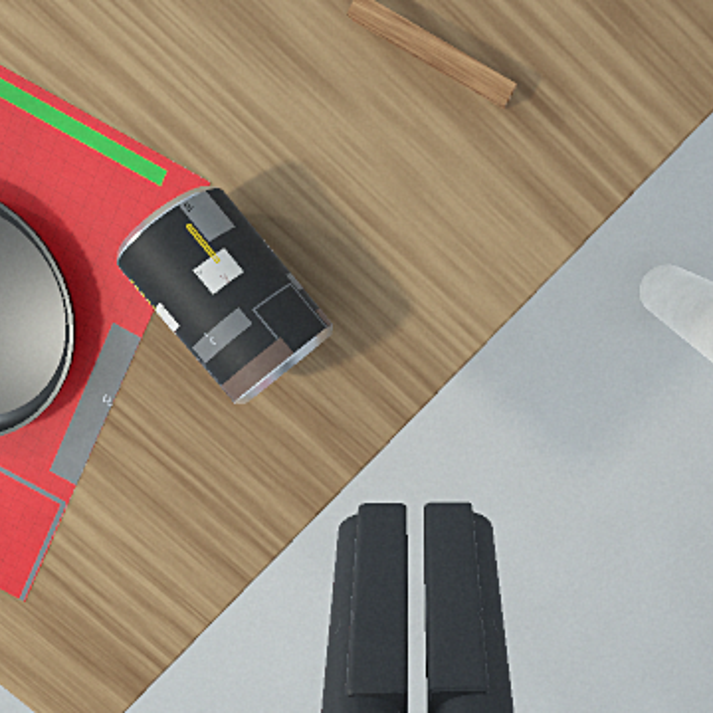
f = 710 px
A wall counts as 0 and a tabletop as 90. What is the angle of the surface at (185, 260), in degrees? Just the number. 77
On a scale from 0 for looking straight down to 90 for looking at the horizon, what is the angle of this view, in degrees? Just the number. 17
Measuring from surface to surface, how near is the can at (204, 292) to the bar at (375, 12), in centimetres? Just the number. 12.0
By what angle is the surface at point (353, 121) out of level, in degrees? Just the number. 0
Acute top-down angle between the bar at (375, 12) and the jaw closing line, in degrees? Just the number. 30
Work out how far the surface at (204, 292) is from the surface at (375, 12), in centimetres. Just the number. 18.1
